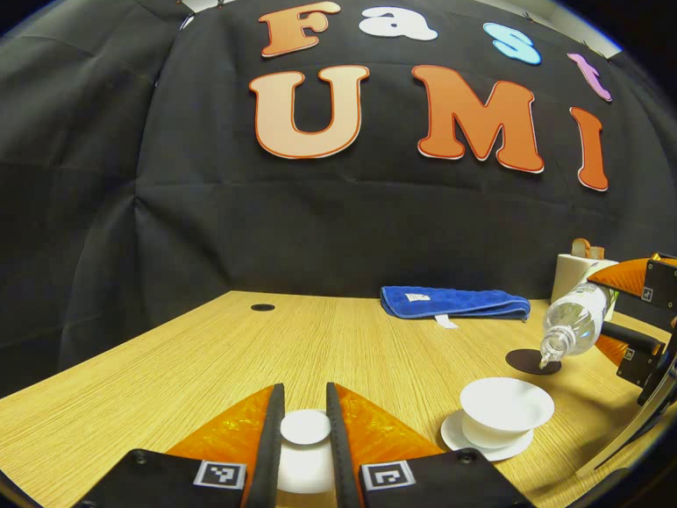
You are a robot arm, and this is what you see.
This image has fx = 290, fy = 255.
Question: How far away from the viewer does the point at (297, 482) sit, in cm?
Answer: 6.4

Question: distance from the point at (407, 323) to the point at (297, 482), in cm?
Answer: 51.2

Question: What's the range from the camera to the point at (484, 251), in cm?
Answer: 66.4

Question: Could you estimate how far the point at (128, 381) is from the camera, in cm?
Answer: 21.2

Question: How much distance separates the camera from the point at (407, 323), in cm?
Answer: 54.7

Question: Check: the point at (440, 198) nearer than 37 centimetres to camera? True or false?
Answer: false

